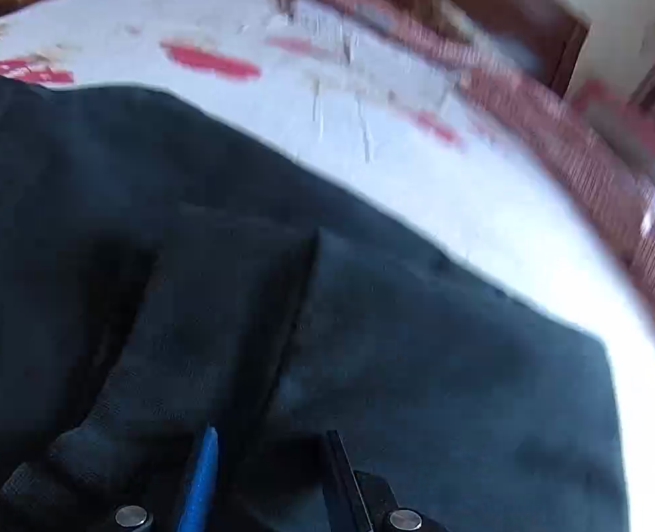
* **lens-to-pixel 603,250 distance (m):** 0.668
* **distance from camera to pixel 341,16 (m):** 1.078
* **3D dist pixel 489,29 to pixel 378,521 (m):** 2.185
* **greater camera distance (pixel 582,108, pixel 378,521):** pixel 582,108
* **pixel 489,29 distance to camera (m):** 1.678
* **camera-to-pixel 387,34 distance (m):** 1.053
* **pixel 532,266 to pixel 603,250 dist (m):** 0.374
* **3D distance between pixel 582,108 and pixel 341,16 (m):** 1.336
